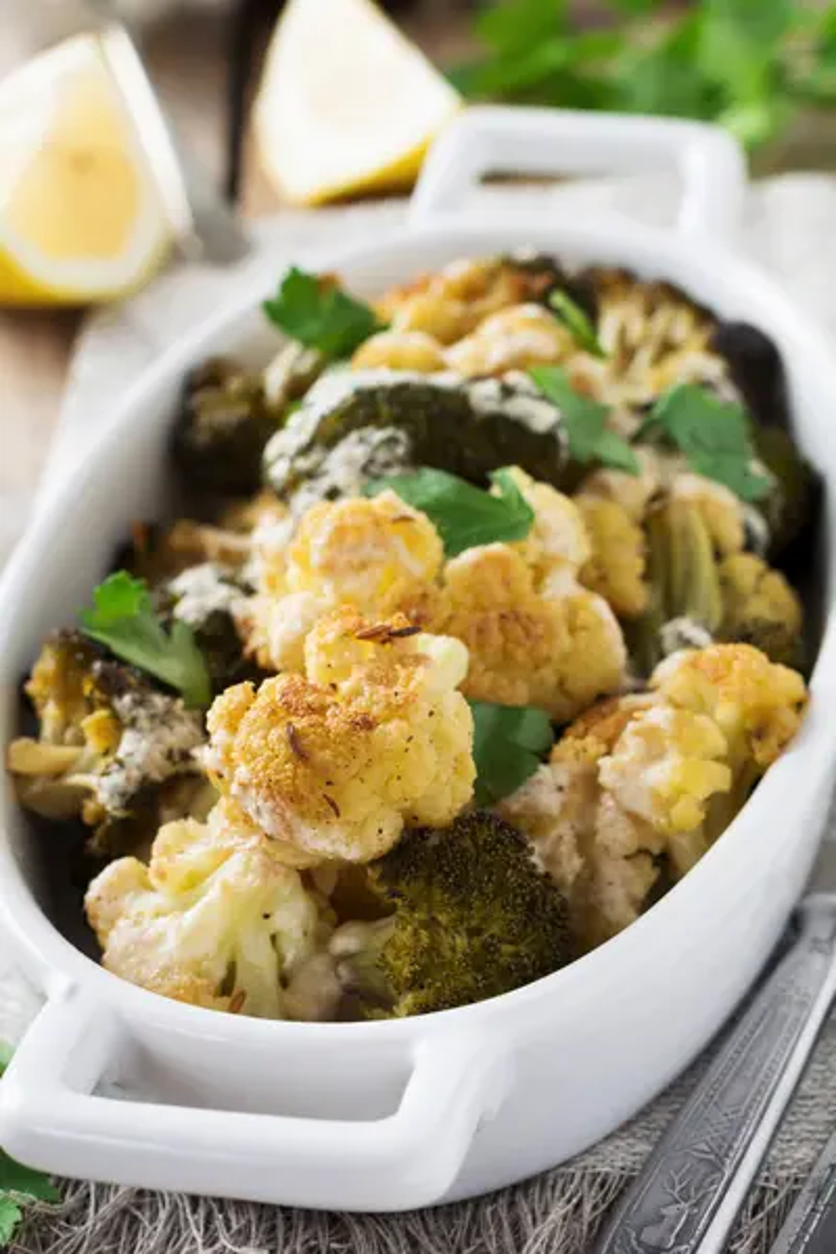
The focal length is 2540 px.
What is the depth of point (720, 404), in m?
0.527
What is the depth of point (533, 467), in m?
0.501
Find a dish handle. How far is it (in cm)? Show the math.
Position in the image: (586, 157)
Opposite edges: (431, 149), (745, 170)
Size in the image = √((745 − 431)² + (170 − 149)²) = 315 px
Actual size ≈ 7.3 cm
Distance = focal length × actual size / size in the image = 2540 × 7.3 / 315 = 58.9 cm
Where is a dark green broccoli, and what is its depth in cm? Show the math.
Position in the image: (412, 433)
Opposite edges: (266, 448), (559, 423)
Size in the image = √((559 − 266)² + (448 − 423)²) = 294 px
Actual size ≈ 5.8 cm
Distance = focal length × actual size / size in the image = 2540 × 5.8 / 294 = 50.1 cm
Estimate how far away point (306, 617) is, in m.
0.462
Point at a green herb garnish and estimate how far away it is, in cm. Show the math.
Position in the image: (462, 506)
Opposite edges: (368, 483), (531, 525)
Size in the image = √((531 − 368)² + (525 − 483)²) = 168 px
Actual size ≈ 3.2 cm
Distance = focal length × actual size / size in the image = 2540 × 3.2 / 168 = 48.4 cm
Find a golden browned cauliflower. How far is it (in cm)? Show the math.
Position in the image: (655, 780)
Opposite edges: (556, 883), (770, 663)
Size in the image = √((770 − 556)² + (883 − 663)²) = 307 px
Actual size ≈ 5.5 cm
Distance = focal length × actual size / size in the image = 2540 × 5.5 / 307 = 45.5 cm
